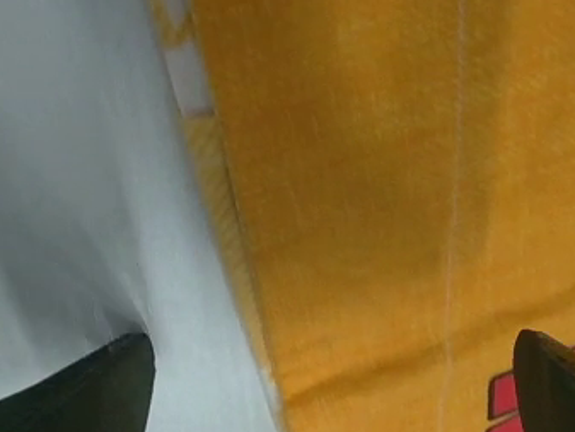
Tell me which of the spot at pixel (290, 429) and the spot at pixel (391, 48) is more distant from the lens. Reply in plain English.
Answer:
That would be the spot at pixel (290, 429).
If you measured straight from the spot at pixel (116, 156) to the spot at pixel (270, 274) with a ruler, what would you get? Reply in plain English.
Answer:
0.043 metres or so.
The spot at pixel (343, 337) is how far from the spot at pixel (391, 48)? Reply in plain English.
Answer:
About 0.073 metres apart.
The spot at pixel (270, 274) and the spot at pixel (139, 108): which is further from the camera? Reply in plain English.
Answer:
The spot at pixel (270, 274) is more distant.
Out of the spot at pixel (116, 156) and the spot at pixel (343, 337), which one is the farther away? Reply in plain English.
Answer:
The spot at pixel (343, 337) is the more distant one.
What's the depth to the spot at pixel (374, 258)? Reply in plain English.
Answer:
Roughly 0.147 metres.
